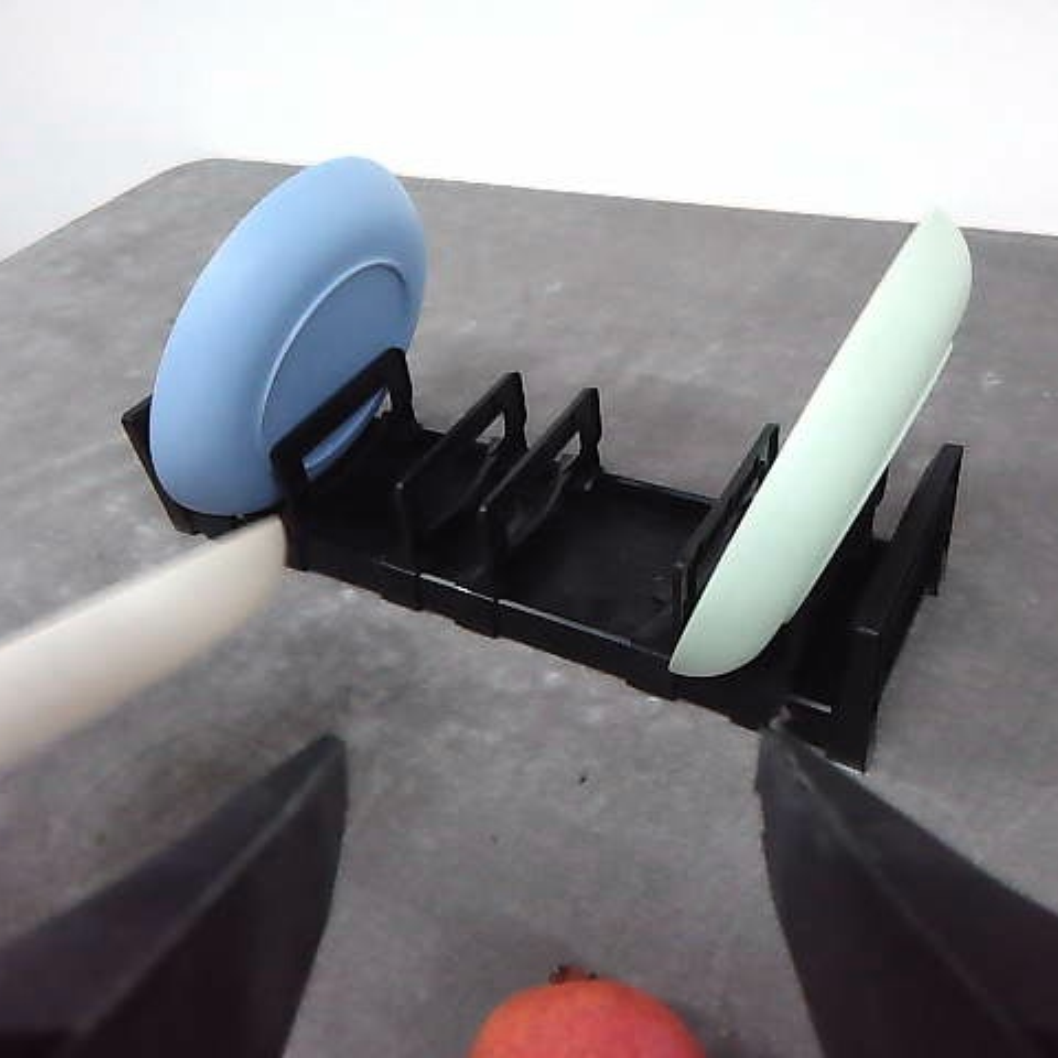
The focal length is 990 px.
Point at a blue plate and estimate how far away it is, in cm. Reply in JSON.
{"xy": [316, 281], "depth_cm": 43.6}
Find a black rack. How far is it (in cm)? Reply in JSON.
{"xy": [488, 530], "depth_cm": 43.0}
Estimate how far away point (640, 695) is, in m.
0.435
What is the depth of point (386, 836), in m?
0.400
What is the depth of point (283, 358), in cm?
44.4
